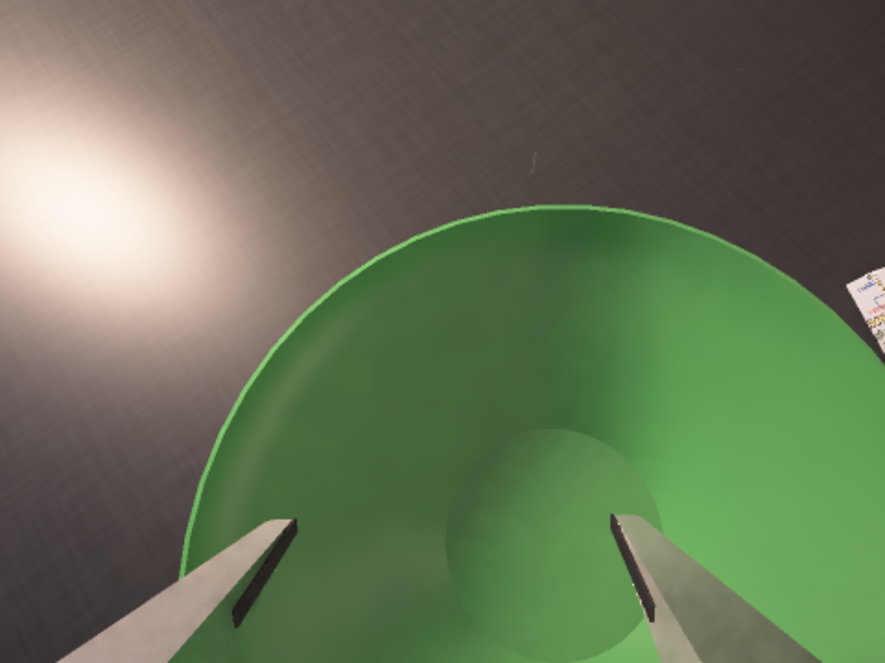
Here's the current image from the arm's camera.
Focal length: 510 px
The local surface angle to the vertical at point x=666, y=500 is 61°.
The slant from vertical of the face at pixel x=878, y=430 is 40°.
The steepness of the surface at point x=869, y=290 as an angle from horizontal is 89°.
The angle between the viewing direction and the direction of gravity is 16°.
